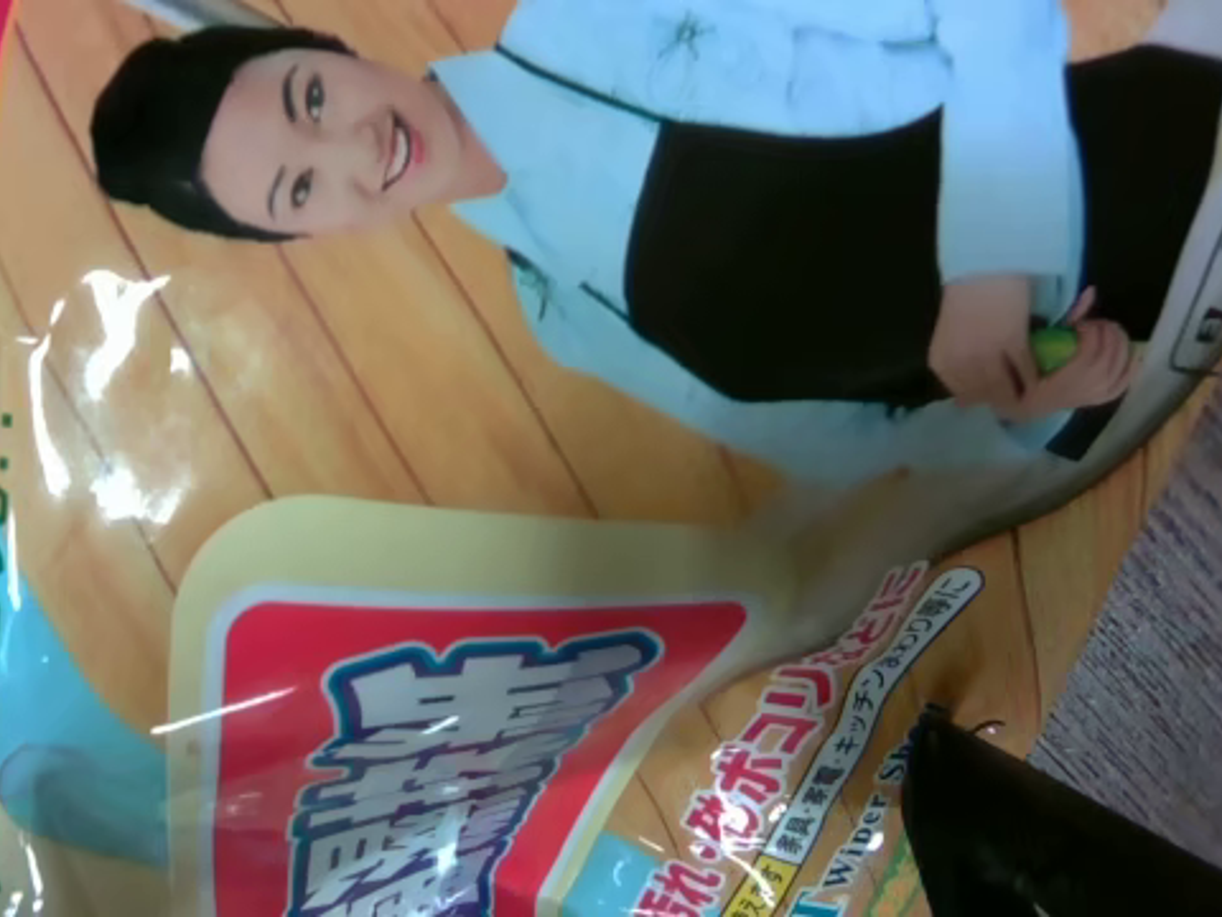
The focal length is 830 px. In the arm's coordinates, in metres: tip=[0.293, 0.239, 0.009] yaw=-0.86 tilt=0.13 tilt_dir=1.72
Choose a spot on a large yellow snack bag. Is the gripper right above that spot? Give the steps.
Large yellow snack bag: at (530, 334)
Where the gripper would land: (525, 653)
Offset right in the picture ≈ 0.004 m
Offset up in the picture ≈ 0.055 m
Picture right, in the arm's axes = (cos(yaw), sin(yaw)) = (cos(-0.86), sin(-0.86)) = (0.652, -0.758)
Picture up, in the arm's axes = (-sin(yaw), cos(yaw)) = (0.758, 0.652)
Move = offset right * picture right + offset up * picture up = 0.004 * (0.652, -0.758) + 0.055 * (0.758, 0.652) = (0.044, 0.033) m
New position = tip + move = (0.293, 0.239) + (0.044, 0.033) = (0.337, 0.272) m
Distance to move = sqrt(0.044^2 + 0.033^2) = 0.055 m
Lined up (within 0.02 m)? 0.055 >= 0.02, so no
